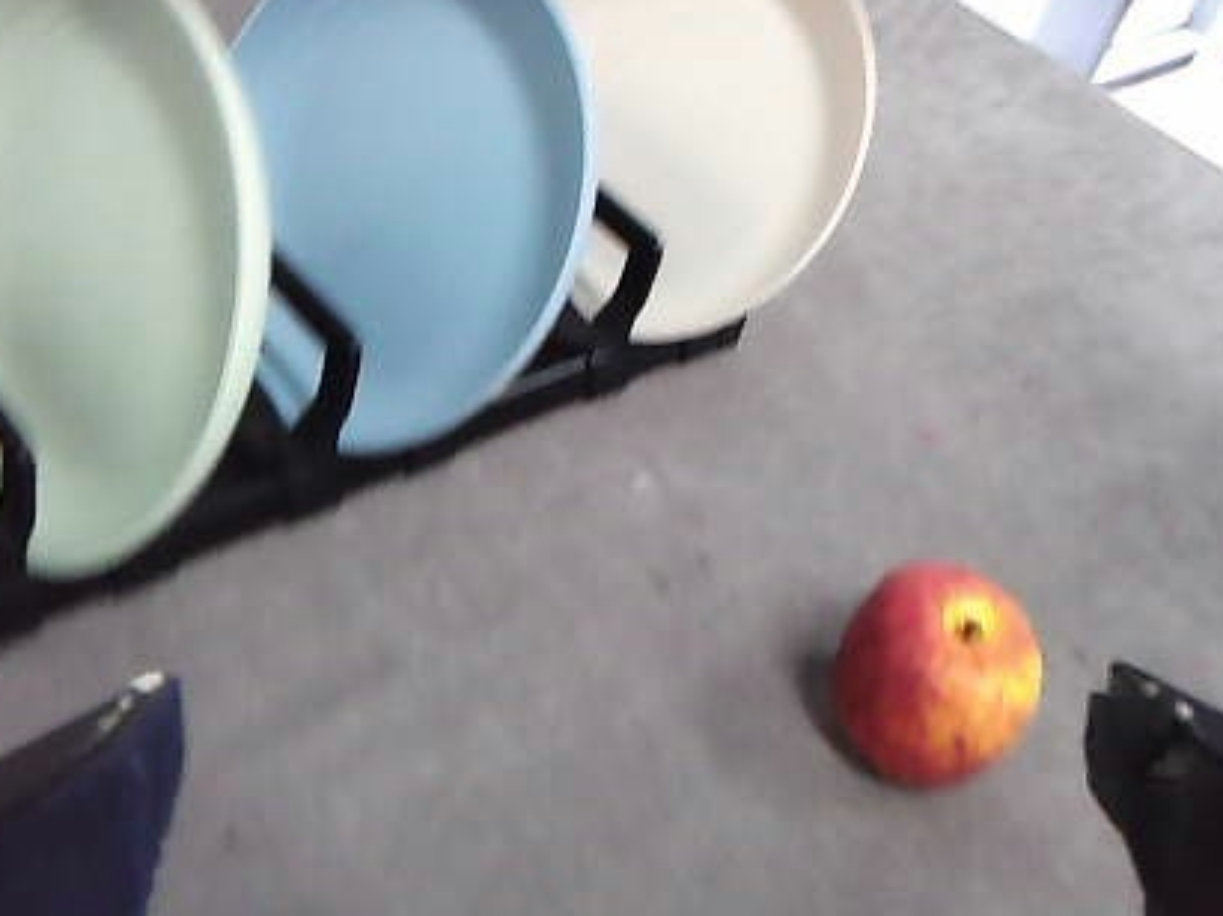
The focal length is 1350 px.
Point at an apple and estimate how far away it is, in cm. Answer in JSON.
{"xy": [938, 673], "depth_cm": 46.5}
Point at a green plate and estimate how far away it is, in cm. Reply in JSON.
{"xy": [81, 239], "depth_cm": 46.6}
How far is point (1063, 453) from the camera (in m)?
0.667
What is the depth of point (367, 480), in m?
0.531
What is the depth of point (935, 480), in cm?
62.7
